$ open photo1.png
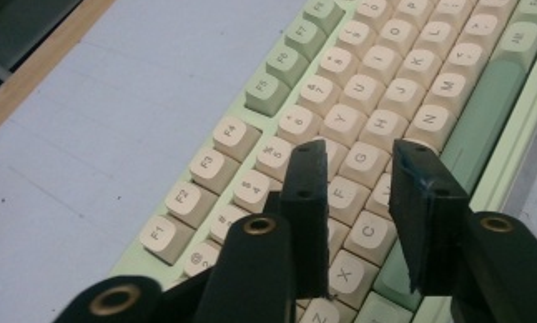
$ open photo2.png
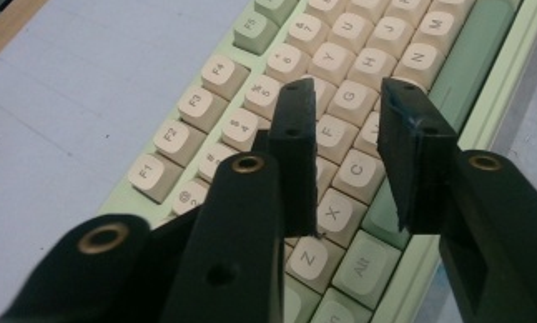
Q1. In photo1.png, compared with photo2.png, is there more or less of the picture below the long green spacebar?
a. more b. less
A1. b

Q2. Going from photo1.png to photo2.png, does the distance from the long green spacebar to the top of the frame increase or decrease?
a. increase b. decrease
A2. b

